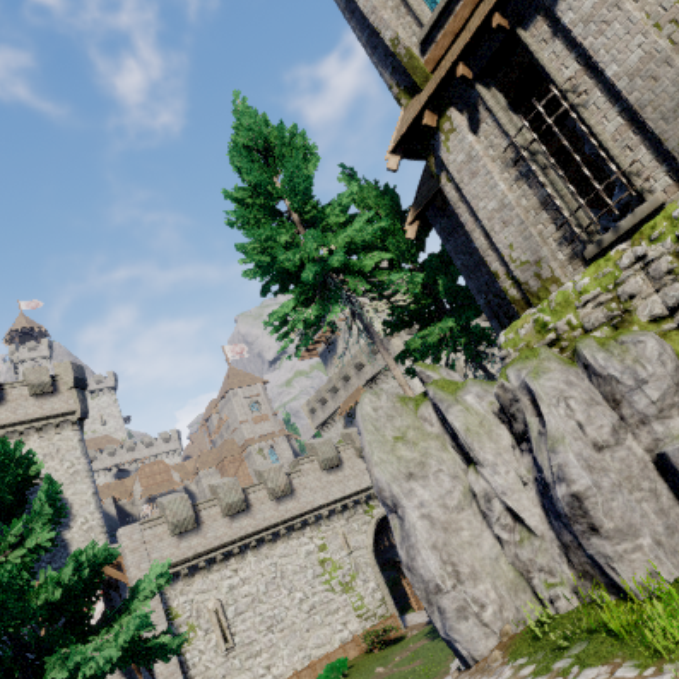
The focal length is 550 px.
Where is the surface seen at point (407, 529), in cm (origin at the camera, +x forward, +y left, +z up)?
(1129, -142, -391)

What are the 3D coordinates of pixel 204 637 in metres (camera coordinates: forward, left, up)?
(27.71, 6.76, -14.97)

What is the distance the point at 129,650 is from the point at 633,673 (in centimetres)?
760

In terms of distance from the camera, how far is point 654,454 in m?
8.66

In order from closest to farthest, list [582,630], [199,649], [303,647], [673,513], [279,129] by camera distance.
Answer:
[582,630] → [673,513] → [279,129] → [199,649] → [303,647]

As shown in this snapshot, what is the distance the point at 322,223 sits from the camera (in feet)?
58.8

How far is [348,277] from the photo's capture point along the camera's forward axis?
58.6ft

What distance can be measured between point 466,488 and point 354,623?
23.8 meters

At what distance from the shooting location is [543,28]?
443 inches

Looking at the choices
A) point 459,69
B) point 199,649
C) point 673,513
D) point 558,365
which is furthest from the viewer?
point 199,649

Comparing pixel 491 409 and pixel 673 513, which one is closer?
pixel 673 513

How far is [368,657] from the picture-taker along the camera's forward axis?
96.5ft

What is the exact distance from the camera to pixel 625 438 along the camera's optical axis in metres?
8.85

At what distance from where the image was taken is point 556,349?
11274mm

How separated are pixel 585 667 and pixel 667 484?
3.40m

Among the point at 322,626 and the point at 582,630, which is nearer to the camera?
the point at 582,630

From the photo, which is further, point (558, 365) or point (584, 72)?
point (584, 72)

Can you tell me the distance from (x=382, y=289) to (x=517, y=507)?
30.2 ft

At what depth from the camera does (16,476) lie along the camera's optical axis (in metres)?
10.0

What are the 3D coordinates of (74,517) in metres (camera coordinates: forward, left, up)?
(33.17, 15.91, -10.71)

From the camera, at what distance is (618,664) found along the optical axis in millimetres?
6207

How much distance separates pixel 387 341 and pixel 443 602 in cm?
4648

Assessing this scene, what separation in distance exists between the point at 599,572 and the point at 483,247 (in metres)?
7.56
